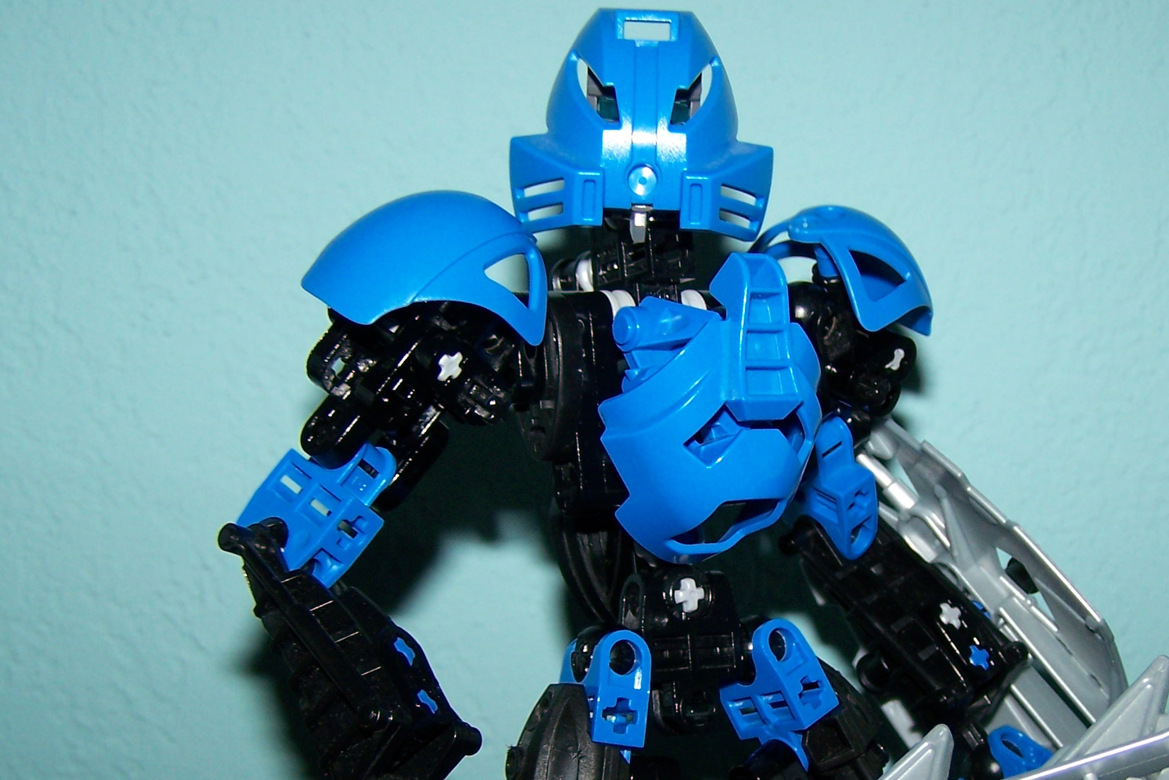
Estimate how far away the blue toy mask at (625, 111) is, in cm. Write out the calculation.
Opposite edges: (509, 151), (771, 151)
Real span ≈ 3.8 cm
Span in the image = 771 − 509 = 262 px
Focal length ≈ 1990 px
Distance from the camera = focal length × real span ÷ span in the image = 1990 × 3.8 ÷ 262 = 28.9 cm
